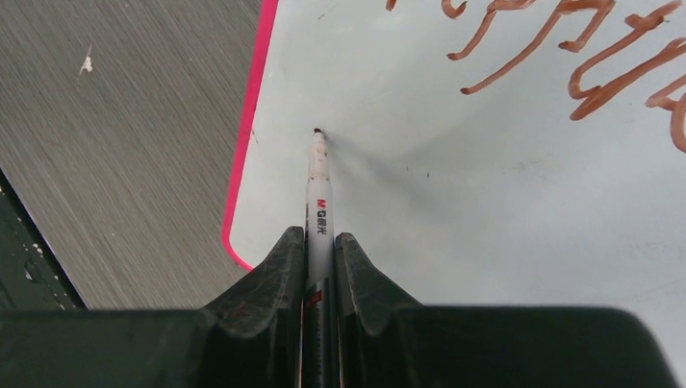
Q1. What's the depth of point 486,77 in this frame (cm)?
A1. roughly 13.7cm

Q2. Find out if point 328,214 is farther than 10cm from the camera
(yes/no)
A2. yes

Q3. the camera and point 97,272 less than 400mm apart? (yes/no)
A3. yes

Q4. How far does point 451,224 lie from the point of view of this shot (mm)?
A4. roughly 187mm

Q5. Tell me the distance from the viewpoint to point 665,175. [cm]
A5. roughly 13.6cm

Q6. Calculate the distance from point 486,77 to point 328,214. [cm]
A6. roughly 6.9cm

